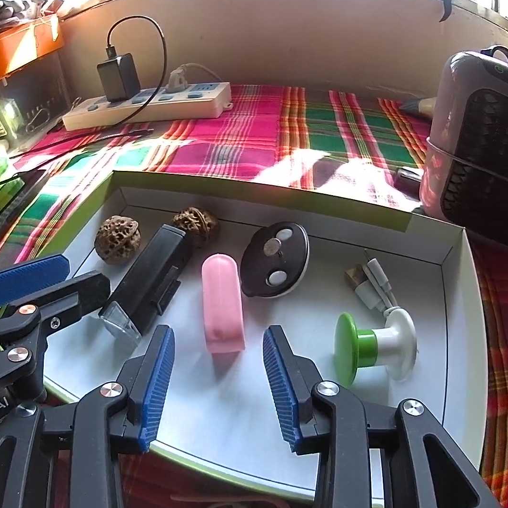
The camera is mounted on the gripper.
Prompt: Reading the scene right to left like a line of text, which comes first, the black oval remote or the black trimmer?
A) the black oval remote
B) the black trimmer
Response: A

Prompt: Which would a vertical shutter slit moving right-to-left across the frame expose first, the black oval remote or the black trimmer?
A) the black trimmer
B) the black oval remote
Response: B

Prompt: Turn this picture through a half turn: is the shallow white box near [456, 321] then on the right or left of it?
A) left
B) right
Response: A

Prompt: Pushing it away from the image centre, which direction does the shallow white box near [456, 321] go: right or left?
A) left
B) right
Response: B

